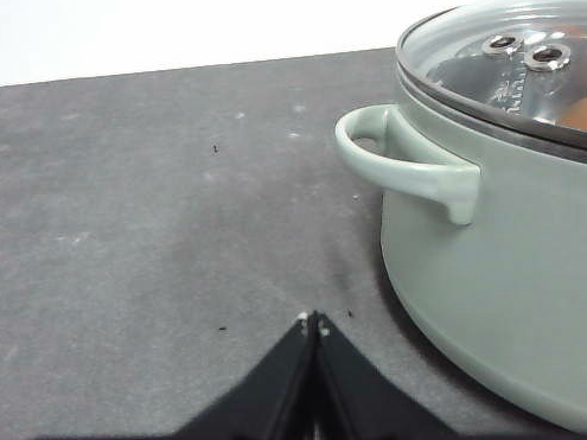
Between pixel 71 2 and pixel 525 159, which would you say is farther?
pixel 71 2

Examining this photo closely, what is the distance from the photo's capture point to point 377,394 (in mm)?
90

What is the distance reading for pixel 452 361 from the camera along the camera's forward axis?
24.6 cm

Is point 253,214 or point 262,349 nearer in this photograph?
point 262,349

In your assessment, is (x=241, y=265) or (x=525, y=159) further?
(x=241, y=265)

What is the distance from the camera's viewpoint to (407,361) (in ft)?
0.892

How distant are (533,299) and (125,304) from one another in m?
0.229

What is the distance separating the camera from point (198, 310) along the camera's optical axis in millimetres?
315

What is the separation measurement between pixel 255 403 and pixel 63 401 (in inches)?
8.48

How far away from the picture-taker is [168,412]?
0.841ft

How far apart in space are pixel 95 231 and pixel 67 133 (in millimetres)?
207

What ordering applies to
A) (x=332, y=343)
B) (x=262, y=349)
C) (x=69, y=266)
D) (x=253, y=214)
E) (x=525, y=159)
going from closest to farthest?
(x=332, y=343), (x=525, y=159), (x=262, y=349), (x=69, y=266), (x=253, y=214)

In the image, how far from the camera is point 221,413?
0.279ft

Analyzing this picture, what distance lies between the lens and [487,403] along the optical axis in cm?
24.8

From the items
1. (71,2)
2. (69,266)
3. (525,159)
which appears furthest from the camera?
(71,2)

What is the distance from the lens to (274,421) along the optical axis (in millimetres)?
82

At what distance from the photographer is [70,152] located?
51.5 cm

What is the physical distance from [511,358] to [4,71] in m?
0.710

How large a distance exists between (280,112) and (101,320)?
326 millimetres

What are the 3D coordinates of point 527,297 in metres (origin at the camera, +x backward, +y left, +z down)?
(-0.194, -0.085, 0.028)

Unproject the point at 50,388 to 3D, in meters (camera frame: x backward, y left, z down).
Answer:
(-0.274, 0.121, 0.084)

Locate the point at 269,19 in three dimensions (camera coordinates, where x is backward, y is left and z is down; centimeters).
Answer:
(-71.6, 3.1, -26.5)

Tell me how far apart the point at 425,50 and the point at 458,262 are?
0.381 ft
